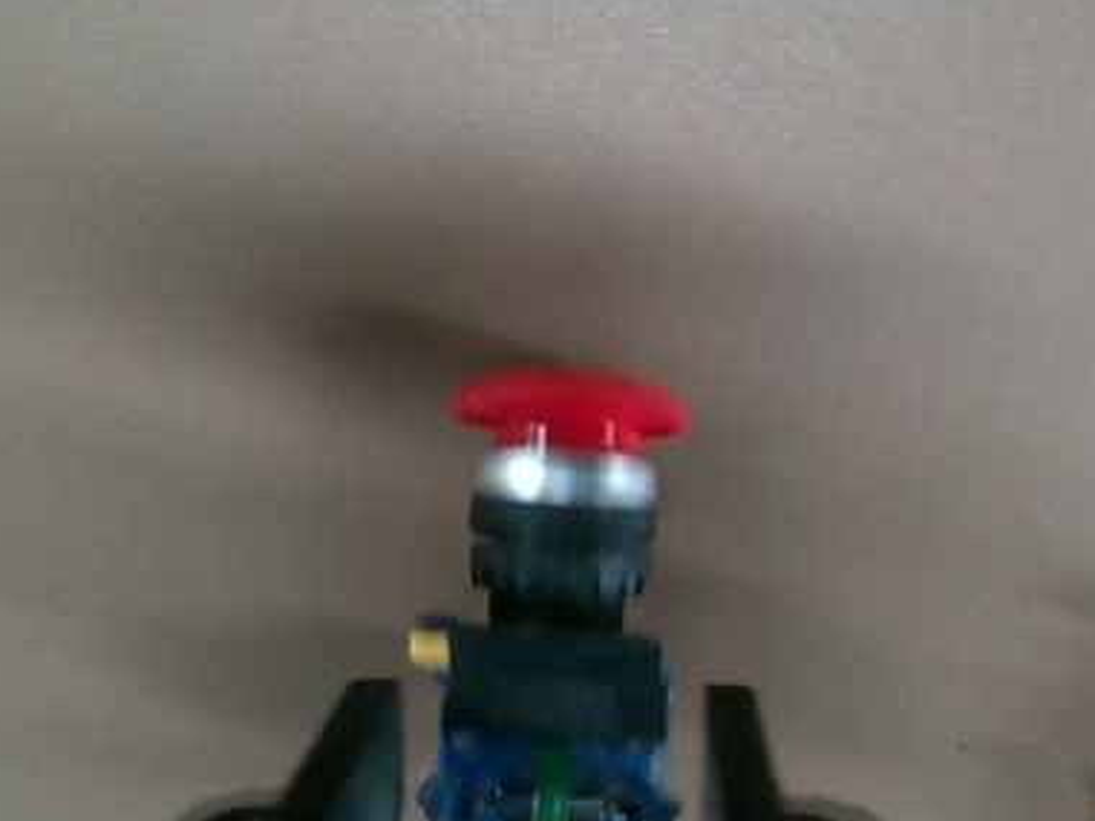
<question>Figure out the length of the red cap. (in millimeters) Leave out the unit.</question>
<answer>38</answer>
